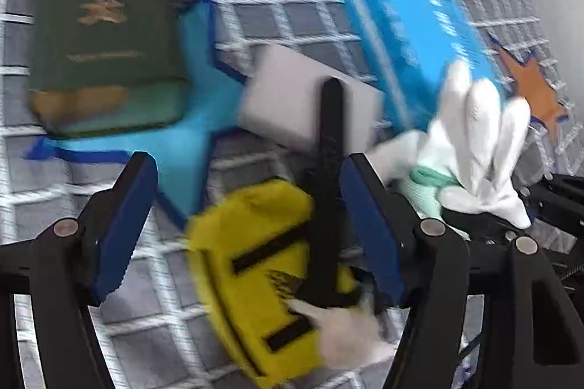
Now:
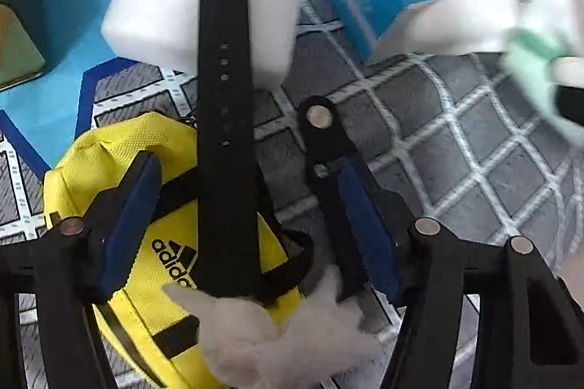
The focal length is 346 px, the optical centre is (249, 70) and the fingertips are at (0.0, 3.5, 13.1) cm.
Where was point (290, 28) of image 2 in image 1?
[371, 132]
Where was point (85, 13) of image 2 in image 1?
[204, 80]
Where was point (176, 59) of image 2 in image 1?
[290, 141]
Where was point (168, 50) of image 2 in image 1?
[287, 135]
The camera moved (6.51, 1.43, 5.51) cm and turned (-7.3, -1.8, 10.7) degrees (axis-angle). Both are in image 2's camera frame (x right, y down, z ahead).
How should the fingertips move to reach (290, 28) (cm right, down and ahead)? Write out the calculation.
Match in image 1: (371, 132)
Lens distortion: too large to triangulate
Estimated depth ≈ 14.2 cm
Right of the camera = (x - centre x) · depth / focal length = (290 - 249) · 14.2 / 346 = 1.7 cm
Down from the camera = (y - centre y) · depth / focal length = (28 - 70) · 14.2 / 346 = -1.7 cm
From the fingertips = (right, down, depth) - fingertips = (1.7, -1.7, 14.2) - (0.0, 3.5, 13.1) = (1.7, -5.2, 1.1) cm
Would the fingertips close on that exact spot? no
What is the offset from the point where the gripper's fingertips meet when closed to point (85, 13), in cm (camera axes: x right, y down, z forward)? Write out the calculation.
Match in image 1: (204, 80)
Lens distortion: too large to triangulate
Estimated depth ≈ 16.6 cm
Right of the camera ≈ -8.6 cm
Down from the camera ≈ -3.0 cm
From the fingertips = (right, down, depth) - fingertips = (-8.6, -3.0, 16.6) - (0.0, 3.5, 13.1) = (-8.6, -6.5, 3.5) cm
Would the fingertips close on that exact spot? no
